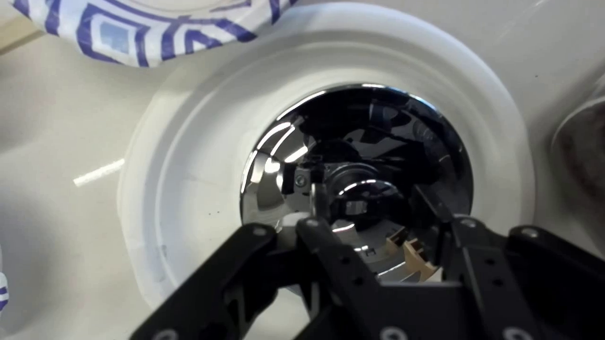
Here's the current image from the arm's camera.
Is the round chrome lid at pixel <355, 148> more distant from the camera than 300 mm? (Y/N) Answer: N.
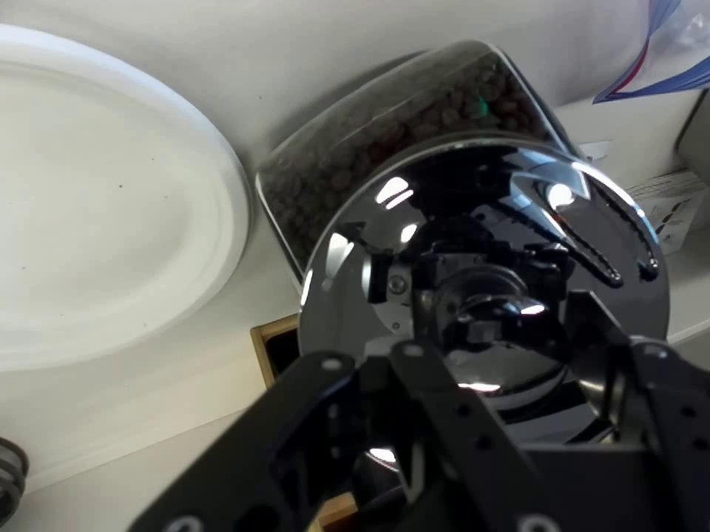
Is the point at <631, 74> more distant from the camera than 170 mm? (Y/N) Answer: Y.
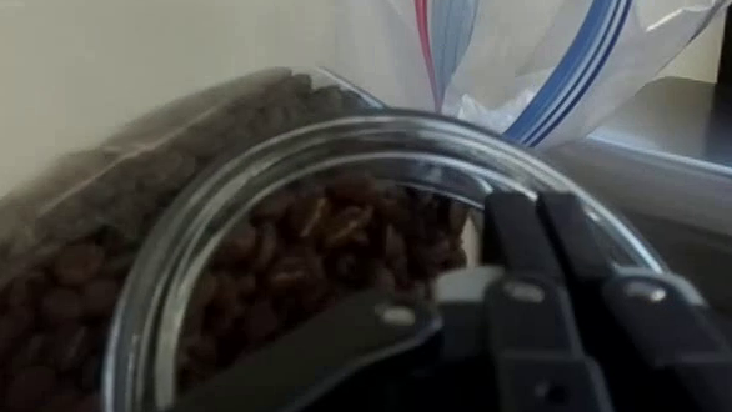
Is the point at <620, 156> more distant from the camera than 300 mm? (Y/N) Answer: Y.
